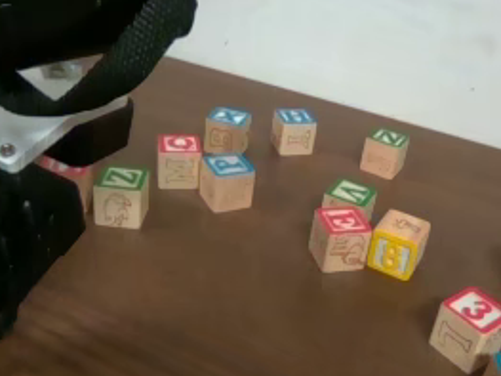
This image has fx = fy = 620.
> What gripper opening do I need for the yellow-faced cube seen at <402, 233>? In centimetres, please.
around 3.3 cm
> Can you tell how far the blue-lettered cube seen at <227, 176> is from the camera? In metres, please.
around 0.435 m
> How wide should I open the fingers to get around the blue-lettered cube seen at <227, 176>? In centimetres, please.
around 3.8 cm
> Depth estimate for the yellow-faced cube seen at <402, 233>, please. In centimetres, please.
around 40.0 cm
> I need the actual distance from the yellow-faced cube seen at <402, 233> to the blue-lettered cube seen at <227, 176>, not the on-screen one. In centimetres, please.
around 12.8 cm
